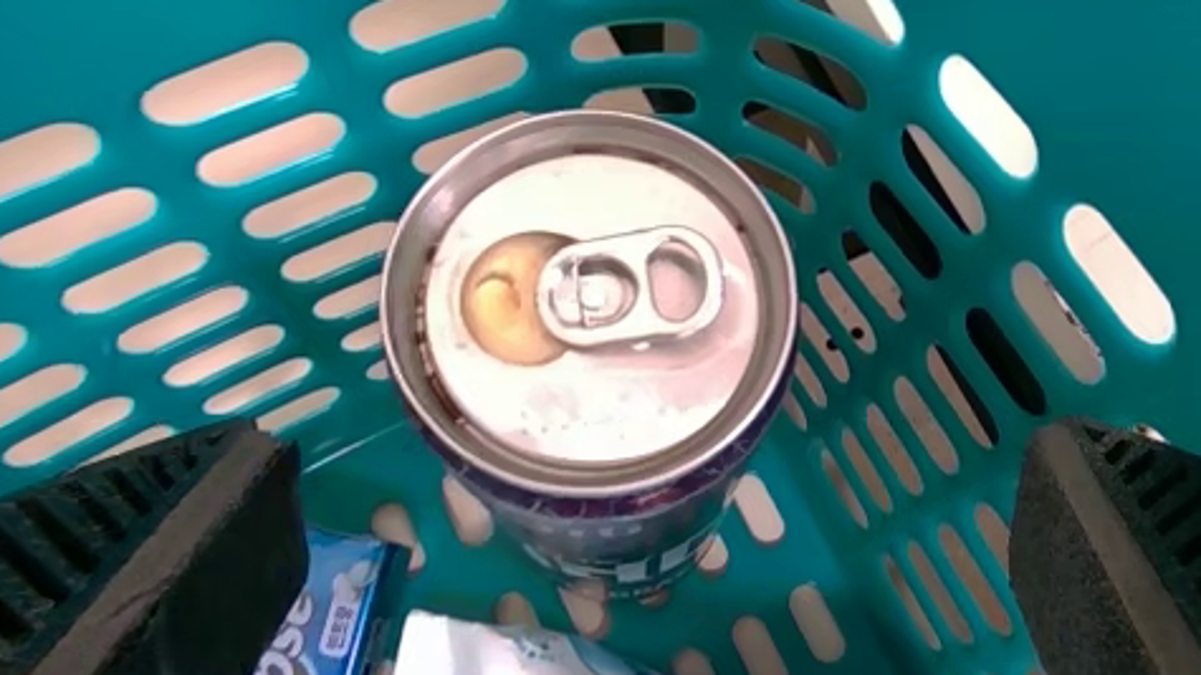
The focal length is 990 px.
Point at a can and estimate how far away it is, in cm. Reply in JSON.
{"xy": [592, 297], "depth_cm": 13.2}
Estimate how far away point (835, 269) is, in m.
0.207
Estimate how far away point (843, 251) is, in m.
0.201
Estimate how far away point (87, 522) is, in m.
0.092
